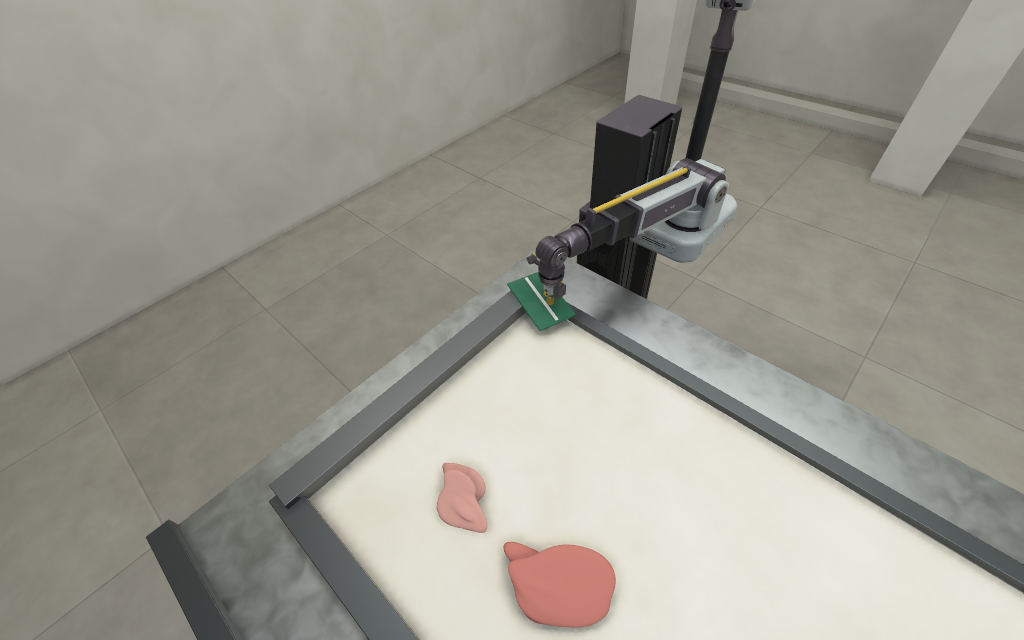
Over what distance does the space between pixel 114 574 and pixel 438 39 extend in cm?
360.8

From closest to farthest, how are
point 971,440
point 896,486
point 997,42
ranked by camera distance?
point 896,486 < point 971,440 < point 997,42

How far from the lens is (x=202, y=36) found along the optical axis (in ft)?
7.87

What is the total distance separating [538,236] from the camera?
3060 millimetres

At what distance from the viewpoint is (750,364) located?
123.7 cm

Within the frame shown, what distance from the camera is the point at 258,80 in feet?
8.81

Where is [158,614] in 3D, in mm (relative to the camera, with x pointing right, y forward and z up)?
(-1302, 1706, -1084)

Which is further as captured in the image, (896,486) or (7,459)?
(7,459)

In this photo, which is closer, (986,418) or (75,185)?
(986,418)

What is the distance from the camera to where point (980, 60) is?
256.4cm

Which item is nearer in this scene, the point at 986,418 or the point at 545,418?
the point at 545,418

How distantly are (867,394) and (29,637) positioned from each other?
3518 millimetres

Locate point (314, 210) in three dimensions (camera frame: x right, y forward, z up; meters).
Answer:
(-1.424, 3.340, 0.789)

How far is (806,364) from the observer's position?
2270 mm

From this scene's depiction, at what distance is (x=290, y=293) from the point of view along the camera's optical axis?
9.282 feet

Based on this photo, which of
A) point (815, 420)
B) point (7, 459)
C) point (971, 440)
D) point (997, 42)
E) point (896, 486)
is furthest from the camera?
point (997, 42)

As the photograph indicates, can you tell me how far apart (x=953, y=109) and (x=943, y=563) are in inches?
122.91

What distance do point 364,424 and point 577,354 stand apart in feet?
1.86

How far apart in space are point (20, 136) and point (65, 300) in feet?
2.81

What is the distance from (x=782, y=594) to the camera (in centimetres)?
85.1

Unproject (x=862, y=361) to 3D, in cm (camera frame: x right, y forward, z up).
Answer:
(171.2, 226.3, -20.3)

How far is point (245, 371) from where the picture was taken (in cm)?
244.4

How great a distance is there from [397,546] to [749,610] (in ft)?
2.21
